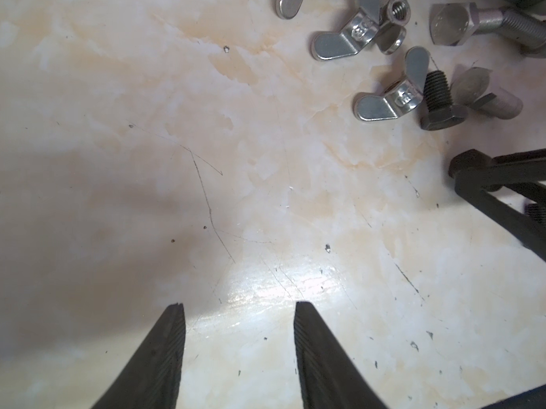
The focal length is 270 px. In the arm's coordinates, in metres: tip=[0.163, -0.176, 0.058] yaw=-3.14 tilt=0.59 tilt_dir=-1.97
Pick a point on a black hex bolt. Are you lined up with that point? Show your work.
Black hex bolt: pixel (444, 115)
Where the gripper would land: (211, 280)
Gap right in the picture ≈ 0.143 m
Gap up in the picture ≈ 0.088 m
Picture right, in the arm's axes = (cos(yaw), sin(yaw)) = (cos(-3.14), sin(-3.14)) = (-1.000, -0.002)
Picture up, in the arm's axes = (-sin(yaw), cos(yaw)) = (0.002, -1.000)
Move = gap right × picture right + gap up × picture up = 0.143 × (-1.000, -0.002) + 0.088 × (0.002, -1.000) = (-0.143, -0.088) m
Goal = tip + move = (0.163, -0.176) + (-0.143, -0.088) = (0.020, -0.264) m
Length of the move = √((-0.143)² + (-0.088)²) = 0.168 m
Lined up (within 0.02 m)? 0.168 ≥ 0.02, so no
